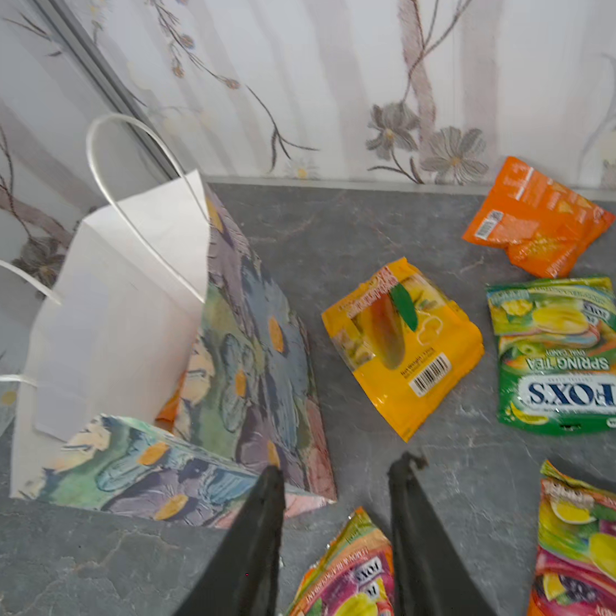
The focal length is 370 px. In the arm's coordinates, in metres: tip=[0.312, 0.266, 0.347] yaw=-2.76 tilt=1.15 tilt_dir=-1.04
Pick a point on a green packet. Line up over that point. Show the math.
Green packet: pixel (570, 380)
Going straight down, the gripper lands at: (438, 564)
Offset right in the image ≈ 0.153 m
Offset up in the image ≈ 0.138 m
Image right, in the arm's axes = (cos(yaw), sin(yaw)) = (cos(-2.76), sin(-2.76)) = (-0.928, -0.372)
Image up, in the arm's axes = (-sin(yaw), cos(yaw)) = (0.372, -0.928)
Move = offset right * image right + offset up * image up = 0.153 * (-0.928, -0.372) + 0.138 * (0.372, -0.928) = (-0.091, -0.185) m
New position = tip + move = (0.312, 0.266) + (-0.091, -0.185) = (0.221, 0.081) m
Length of the move = sqrt((-0.091)^2 + (-0.185)^2) = 0.206 m
Lined up before moving (within 0.02 m)? 0.206 >= 0.02, so no
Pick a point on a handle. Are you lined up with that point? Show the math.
Handle: pixel (167, 266)
Going straight down, the gripper lands at: (438, 564)
Offset right in the image ≈ -0.198 m
Offset up in the image ≈ 0.203 m
Image right, in the arm's axes = (cos(yaw), sin(yaw)) = (cos(-2.76), sin(-2.76)) = (-0.928, -0.372)
Image up, in the arm's axes = (-sin(yaw), cos(yaw)) = (0.372, -0.928)
Move = offset right * image right + offset up * image up = -0.198 * (-0.928, -0.372) + 0.203 * (0.372, -0.928) = (0.259, -0.115) m
New position = tip + move = (0.312, 0.266) + (0.259, -0.115) = (0.571, 0.151) m
Length of the move = sqrt(0.259^2 + (-0.115)^2) = 0.283 m
Lined up (within 0.02 m)? 0.283 >= 0.02, so no
